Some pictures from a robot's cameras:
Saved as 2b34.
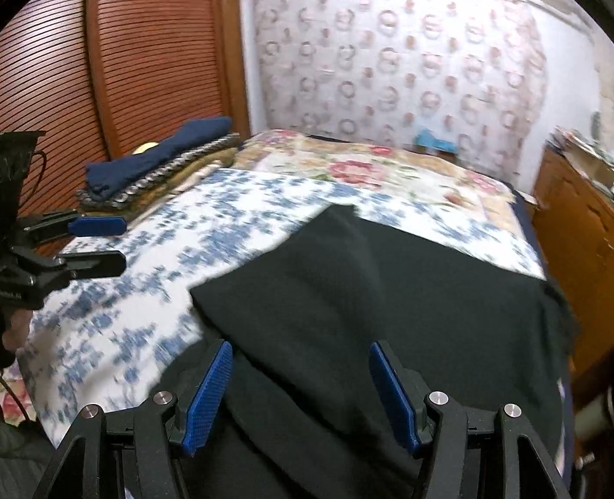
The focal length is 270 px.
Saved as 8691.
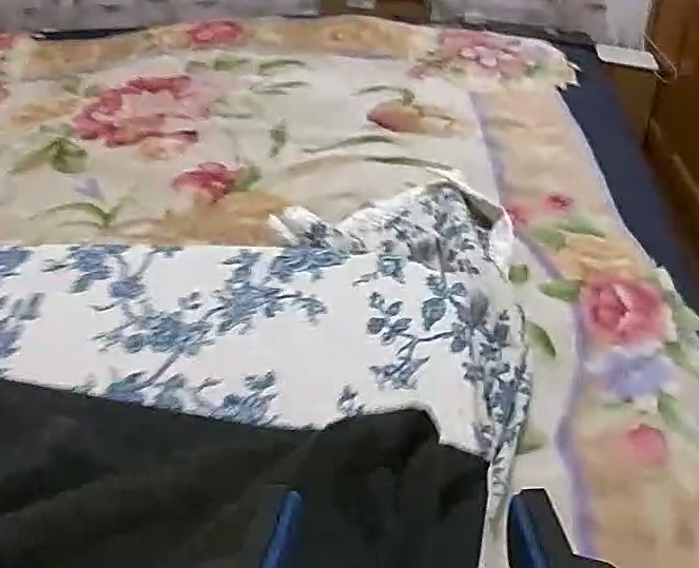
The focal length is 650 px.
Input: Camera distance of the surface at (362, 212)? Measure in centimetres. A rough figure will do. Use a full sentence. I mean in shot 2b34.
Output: Along the camera's viewing axis, the surface at (362, 212) is 33 cm out.
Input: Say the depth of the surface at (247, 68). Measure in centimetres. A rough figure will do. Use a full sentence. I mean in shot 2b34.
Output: The surface at (247, 68) appears at a camera distance of 186 cm.
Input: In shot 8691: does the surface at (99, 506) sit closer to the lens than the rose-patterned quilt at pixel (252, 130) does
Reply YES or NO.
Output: YES
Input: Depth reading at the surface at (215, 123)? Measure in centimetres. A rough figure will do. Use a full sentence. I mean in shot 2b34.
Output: Relative to the camera, the surface at (215, 123) sits at a depth of 46 cm.
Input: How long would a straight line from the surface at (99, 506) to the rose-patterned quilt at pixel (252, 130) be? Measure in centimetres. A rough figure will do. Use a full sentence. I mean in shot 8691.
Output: The direct distance between the surface at (99, 506) and the rose-patterned quilt at pixel (252, 130) works out to 84 cm.
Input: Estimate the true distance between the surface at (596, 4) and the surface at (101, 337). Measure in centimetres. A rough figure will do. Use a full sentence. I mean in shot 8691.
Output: The actual distance between the surface at (596, 4) and the surface at (101, 337) is close to 189 cm.
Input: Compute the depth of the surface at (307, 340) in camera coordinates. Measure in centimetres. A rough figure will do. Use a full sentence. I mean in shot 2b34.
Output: The z-distance from the camera to the surface at (307, 340) is 17 cm.
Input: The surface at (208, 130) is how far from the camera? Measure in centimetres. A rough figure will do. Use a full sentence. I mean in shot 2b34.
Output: Relative to the camera, the surface at (208, 130) sits at a depth of 44 cm.
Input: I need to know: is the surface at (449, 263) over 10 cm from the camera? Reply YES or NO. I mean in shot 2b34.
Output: YES
